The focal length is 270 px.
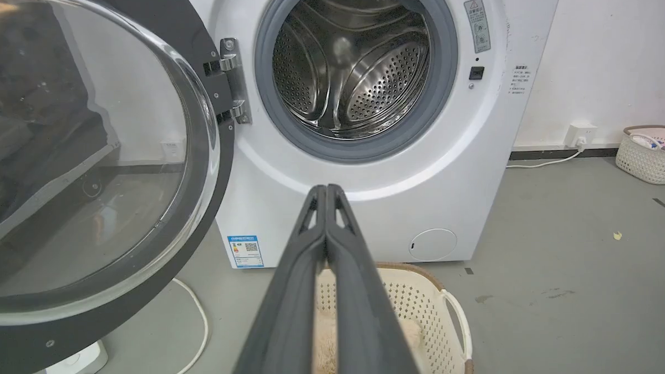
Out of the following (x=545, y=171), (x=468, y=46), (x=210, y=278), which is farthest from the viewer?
(x=545, y=171)

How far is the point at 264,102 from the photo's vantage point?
1.552 ft

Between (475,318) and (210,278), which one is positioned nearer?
(475,318)

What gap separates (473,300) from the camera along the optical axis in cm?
63.1

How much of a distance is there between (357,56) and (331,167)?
40.6cm

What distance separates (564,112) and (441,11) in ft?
3.196

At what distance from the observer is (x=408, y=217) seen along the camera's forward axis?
600 millimetres

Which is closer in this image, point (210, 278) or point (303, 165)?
point (303, 165)

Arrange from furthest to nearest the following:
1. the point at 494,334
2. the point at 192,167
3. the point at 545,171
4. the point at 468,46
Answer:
the point at 545,171, the point at 494,334, the point at 468,46, the point at 192,167

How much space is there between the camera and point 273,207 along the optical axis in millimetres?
576

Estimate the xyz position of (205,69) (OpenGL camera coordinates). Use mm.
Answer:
(-183, 169, -380)

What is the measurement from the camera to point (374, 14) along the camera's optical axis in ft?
2.239

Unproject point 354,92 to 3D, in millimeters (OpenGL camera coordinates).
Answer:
(66, 285, -809)

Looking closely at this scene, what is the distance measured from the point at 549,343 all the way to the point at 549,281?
0.572 feet

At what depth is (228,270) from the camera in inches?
28.20

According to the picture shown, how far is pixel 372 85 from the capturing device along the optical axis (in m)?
0.794

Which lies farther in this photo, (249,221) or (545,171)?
(545,171)

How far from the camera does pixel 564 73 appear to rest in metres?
0.936

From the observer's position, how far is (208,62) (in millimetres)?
379

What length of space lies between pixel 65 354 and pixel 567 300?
3.000ft

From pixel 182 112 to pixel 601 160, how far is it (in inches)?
60.86

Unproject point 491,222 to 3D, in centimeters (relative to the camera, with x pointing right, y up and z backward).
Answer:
(49.1, -11.1, -83.2)

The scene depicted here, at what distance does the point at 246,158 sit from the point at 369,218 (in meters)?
0.285
